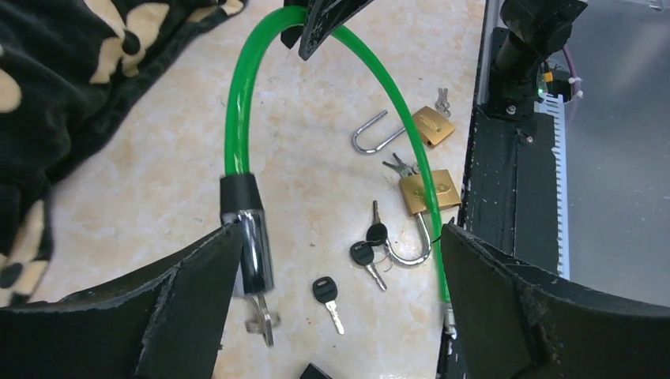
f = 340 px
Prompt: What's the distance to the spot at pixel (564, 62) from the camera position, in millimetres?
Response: Around 561 mm

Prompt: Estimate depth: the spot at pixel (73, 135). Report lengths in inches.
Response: Around 17.4 in

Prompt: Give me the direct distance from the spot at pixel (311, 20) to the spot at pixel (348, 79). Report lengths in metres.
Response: Around 0.300 m

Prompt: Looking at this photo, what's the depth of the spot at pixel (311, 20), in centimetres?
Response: Around 24.0 cm

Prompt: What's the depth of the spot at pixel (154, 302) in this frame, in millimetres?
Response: Around 81 mm

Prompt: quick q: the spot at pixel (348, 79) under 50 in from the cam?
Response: Yes

